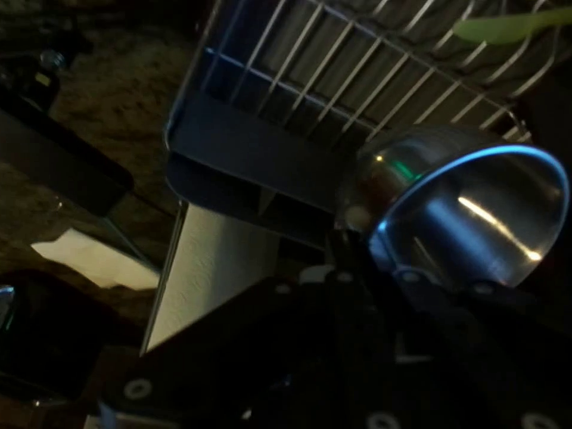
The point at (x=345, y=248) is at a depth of 0.15 m.
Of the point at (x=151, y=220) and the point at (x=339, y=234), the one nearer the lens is the point at (x=339, y=234).
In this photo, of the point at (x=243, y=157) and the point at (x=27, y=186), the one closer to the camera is the point at (x=243, y=157).
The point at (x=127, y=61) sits 0.47 m from the camera.
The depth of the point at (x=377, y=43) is 0.40 m.
